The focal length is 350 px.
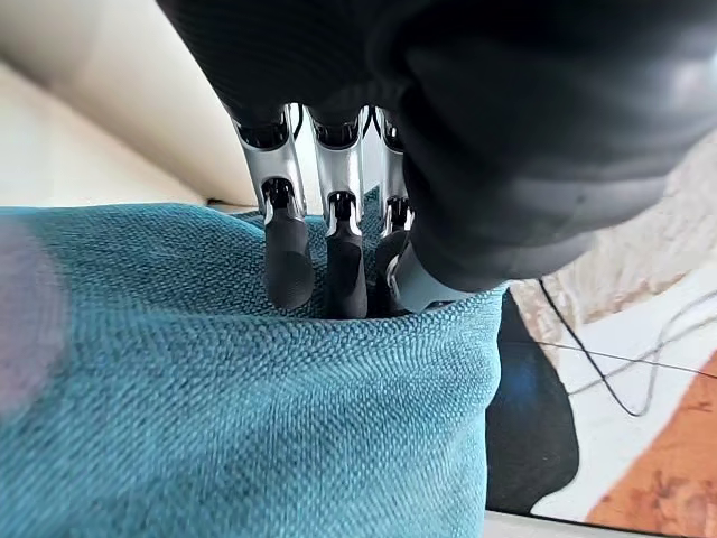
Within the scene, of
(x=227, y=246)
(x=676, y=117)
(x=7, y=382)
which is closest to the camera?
(x=676, y=117)

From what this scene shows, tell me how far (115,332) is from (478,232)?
10.1 centimetres

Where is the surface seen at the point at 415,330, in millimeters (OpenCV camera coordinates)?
(15, 13, 110)

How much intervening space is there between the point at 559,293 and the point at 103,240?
2.120ft

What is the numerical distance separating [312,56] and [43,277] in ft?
0.343

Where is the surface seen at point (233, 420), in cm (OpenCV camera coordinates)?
(-3.7, 3.7, 9.8)

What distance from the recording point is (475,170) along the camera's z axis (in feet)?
0.181

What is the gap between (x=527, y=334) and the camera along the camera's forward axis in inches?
24.29

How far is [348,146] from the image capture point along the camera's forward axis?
0.376ft

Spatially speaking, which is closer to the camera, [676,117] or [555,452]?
[676,117]

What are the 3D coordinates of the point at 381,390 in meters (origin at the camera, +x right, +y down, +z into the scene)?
(0.005, 0.030, 0.105)

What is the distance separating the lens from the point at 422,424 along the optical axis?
104mm

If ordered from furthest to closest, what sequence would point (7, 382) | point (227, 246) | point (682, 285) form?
point (682, 285), point (227, 246), point (7, 382)

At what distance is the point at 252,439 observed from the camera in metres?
0.098

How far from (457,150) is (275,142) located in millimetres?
72

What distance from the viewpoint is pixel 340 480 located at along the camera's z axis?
0.316ft

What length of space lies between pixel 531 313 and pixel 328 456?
1.965ft

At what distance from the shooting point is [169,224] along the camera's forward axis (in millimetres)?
121

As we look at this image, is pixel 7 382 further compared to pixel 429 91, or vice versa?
pixel 7 382

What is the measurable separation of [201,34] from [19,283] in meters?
0.094

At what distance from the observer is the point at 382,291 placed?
12.1cm

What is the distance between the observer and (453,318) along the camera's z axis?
113 millimetres

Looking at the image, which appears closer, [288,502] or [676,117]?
[676,117]
